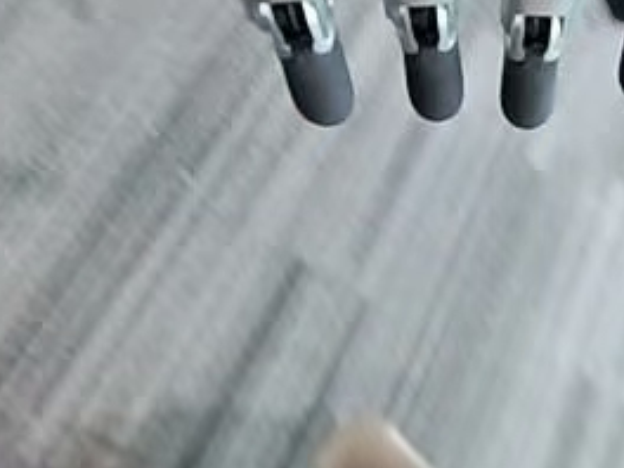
Query: How far back from the lens is the point at x=388, y=365?
Result: 69.1 centimeters
Query: Which sits closer to the camera, the point at x=611, y=261 or the point at x=76, y=377, in this frame?
Result: the point at x=76, y=377
Query: For this image, determine the depth of the point at x=417, y=417.
Result: 70.1 centimeters
Query: camera to the point at x=273, y=426 distance pls
Result: 63.8 centimeters
Query: please estimate depth for the point at x=166, y=109
Result: 62.2 centimeters
Query: How far is the point at x=273, y=426 to the point at x=388, y=365?
Result: 11.9 centimeters
